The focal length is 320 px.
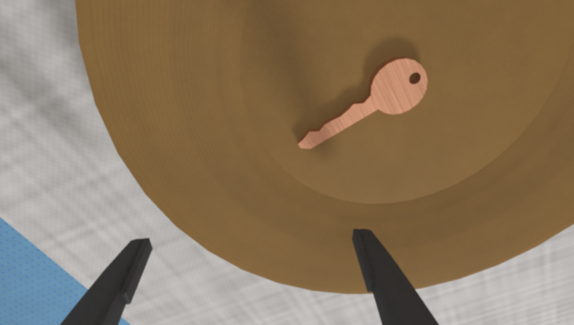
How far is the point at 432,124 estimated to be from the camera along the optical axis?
12.3 cm

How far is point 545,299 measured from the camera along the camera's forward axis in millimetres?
191

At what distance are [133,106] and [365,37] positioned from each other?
77mm

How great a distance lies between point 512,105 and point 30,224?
0.201 metres

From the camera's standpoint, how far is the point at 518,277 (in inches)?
7.04

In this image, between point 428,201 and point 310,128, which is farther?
point 428,201

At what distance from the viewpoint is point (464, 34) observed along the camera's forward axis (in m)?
0.107

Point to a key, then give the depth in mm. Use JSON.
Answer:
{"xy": [380, 96], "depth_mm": 112}

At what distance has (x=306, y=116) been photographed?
0.118m

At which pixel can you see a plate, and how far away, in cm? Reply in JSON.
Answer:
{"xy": [395, 177], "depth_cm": 13.4}

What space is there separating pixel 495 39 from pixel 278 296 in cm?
15.0

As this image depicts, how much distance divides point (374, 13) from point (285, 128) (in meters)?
0.047

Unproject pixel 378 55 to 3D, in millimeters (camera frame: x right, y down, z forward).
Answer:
(31, -36, 108)

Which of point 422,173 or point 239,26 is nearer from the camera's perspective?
point 239,26

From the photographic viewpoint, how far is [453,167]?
0.133 metres

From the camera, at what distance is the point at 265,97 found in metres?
0.113

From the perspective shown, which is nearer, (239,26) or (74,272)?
(239,26)

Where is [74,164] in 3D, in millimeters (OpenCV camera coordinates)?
(-83, 1, 126)

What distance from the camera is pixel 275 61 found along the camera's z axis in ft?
0.352
